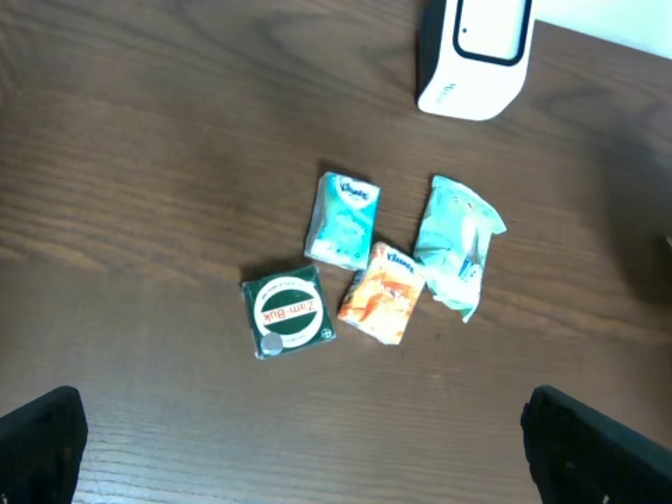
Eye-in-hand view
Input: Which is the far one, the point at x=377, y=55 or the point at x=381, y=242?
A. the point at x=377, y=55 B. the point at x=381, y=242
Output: A.
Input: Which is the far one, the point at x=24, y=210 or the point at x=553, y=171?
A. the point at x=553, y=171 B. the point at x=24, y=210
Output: A.
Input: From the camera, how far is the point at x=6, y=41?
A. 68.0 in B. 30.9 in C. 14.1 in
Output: C.
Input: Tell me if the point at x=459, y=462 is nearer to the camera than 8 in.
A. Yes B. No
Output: B.
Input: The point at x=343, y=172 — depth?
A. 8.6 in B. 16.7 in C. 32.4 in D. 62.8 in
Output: B.
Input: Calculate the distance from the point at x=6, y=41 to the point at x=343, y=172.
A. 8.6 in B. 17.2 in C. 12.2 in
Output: C.
